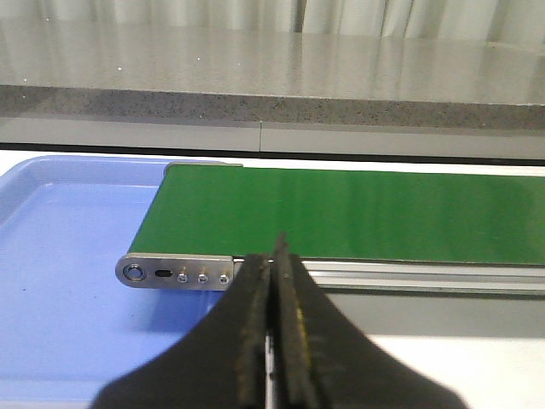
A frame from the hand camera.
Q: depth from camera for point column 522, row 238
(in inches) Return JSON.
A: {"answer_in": 13.4}
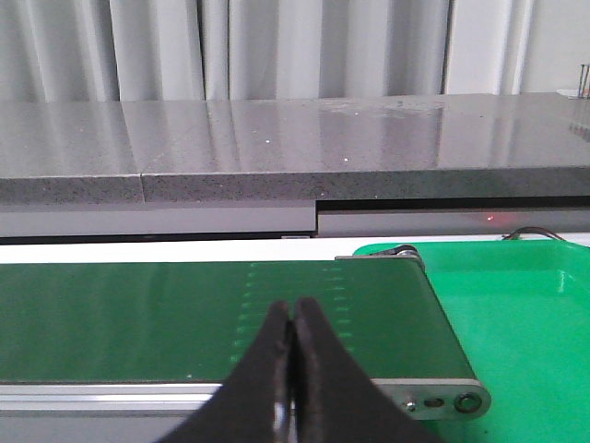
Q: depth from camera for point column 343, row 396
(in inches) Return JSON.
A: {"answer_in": 2.8}
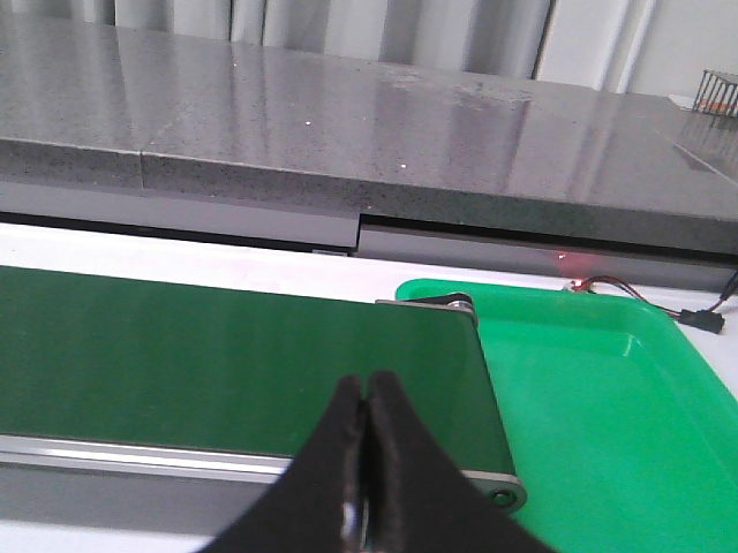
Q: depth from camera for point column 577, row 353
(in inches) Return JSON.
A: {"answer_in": 20.7}
